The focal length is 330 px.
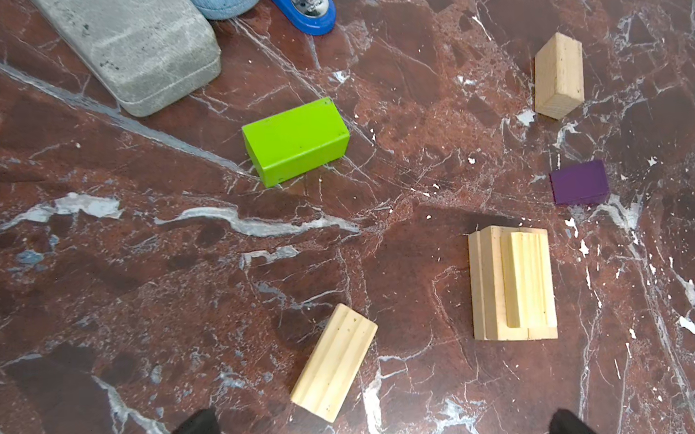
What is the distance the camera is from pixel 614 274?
0.268 metres

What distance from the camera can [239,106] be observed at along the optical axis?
24.9cm

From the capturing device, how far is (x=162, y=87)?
0.221 m

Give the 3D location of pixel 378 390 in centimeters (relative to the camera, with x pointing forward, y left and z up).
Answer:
(21.1, -2.1, -10.9)

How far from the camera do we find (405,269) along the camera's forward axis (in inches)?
9.30

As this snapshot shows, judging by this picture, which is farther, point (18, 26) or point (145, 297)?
point (18, 26)

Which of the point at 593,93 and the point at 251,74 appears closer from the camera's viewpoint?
the point at 251,74

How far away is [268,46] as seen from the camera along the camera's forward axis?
266 millimetres

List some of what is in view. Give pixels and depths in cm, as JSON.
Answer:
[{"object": "tower", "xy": [513, 282], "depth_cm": 20.4}]

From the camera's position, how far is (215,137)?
9.43 inches

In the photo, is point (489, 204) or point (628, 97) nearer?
point (489, 204)

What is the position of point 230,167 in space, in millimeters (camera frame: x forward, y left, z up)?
(236, 77, 30)

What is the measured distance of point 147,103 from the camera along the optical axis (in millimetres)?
223

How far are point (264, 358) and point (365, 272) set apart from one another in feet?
0.271

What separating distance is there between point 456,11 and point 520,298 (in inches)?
10.10

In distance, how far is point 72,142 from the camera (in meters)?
0.223

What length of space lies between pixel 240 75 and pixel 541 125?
262 millimetres

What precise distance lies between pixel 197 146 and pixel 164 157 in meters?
0.021
